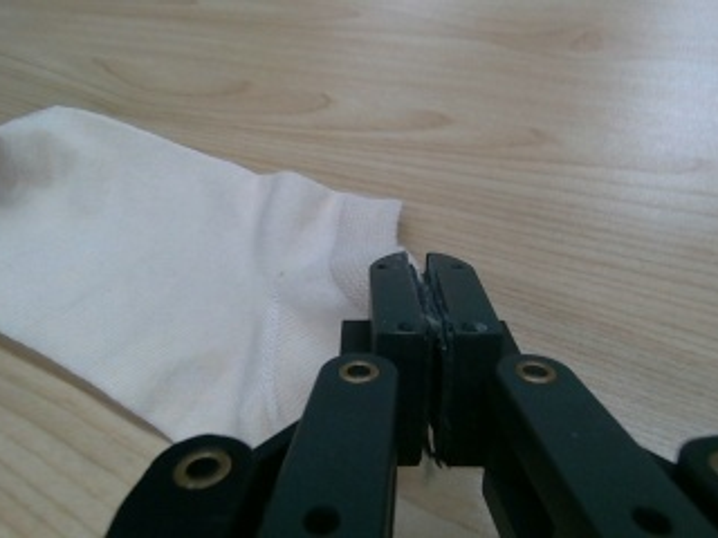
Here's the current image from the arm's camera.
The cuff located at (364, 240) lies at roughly 13.4 cm from the camera.
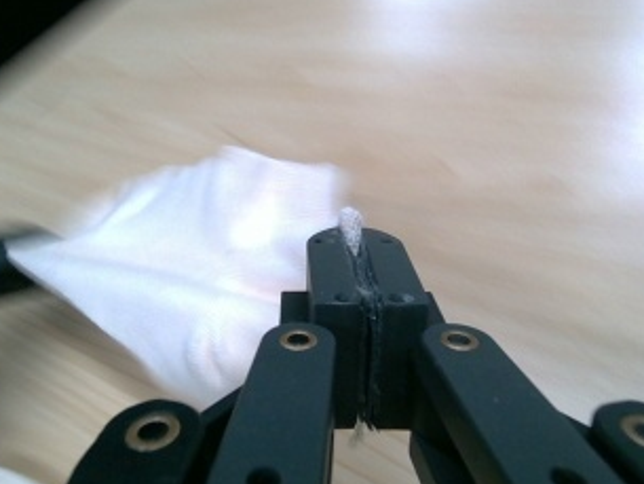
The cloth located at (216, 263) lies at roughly 18.7 cm from the camera.
